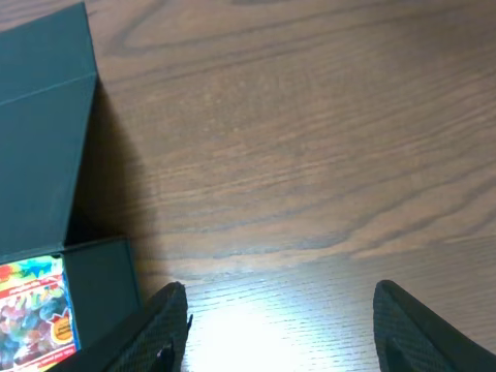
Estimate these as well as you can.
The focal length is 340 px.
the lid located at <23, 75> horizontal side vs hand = left
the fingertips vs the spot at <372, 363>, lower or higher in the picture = higher
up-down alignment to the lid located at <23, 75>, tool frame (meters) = up by 0.030
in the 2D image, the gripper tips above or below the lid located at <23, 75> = below
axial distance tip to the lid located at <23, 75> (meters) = 0.294
